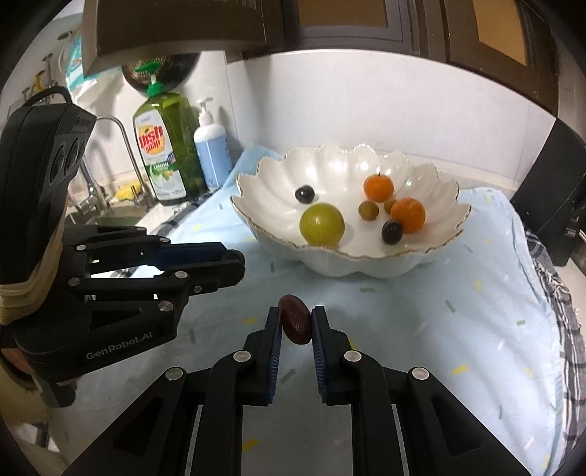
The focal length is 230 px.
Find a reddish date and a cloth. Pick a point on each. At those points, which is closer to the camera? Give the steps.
Reddish date: at (296, 324), depth ~ 11.7 cm
Cloth: at (457, 329), depth ~ 16.0 cm
Comparison: 11.7 < 16.0
Closer to the camera: reddish date
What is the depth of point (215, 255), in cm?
15.7
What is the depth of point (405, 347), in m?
0.160
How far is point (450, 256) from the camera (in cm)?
22.8
